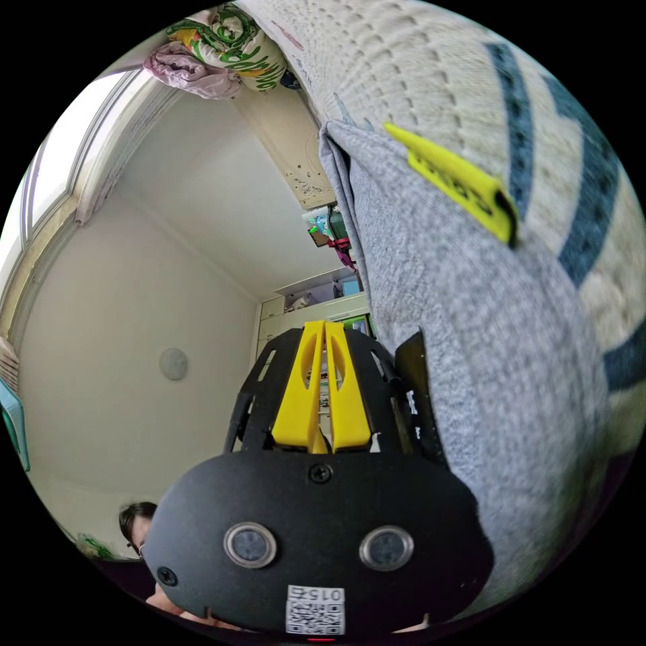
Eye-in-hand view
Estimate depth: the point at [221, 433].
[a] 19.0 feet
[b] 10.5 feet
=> [b]
